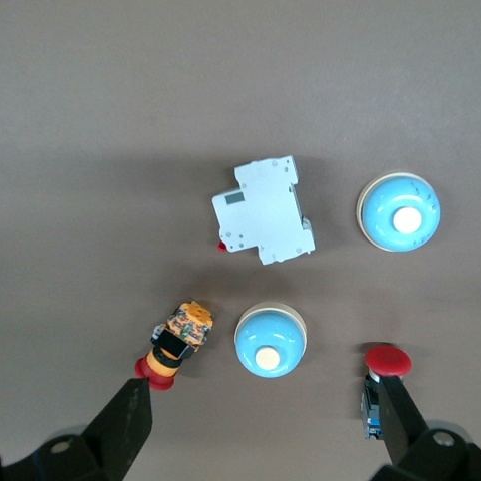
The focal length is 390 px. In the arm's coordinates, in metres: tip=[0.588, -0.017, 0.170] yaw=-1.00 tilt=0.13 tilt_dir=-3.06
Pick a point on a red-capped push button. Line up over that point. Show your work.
Red-capped push button: pixel (386, 360)
Where the gripper would land: (287, 263)
Gap right in the image: about 0.084 m
Gap up in the image: about -0.077 m
Image right, in the arm's axes = (cos(yaw), sin(yaw)) = (cos(-1.00), sin(-1.00)) = (0.540, -0.841)
Image up, in the arm's axes = (-sin(yaw), cos(yaw)) = (0.841, 0.540)
Move = gap right * image right + gap up * image up = 0.084 * (0.540, -0.841) + (-0.077) * (0.841, 0.540) = (-0.019, -0.112) m
New position = tip + move = (0.588, -0.017) + (-0.019, -0.112) = (0.569, -0.129) m
Distance to move = sqrt((-0.019)^2 + (-0.112)^2) = 0.114 m
Already lined up (within 0.02 m)? 0.114 >= 0.02, so no
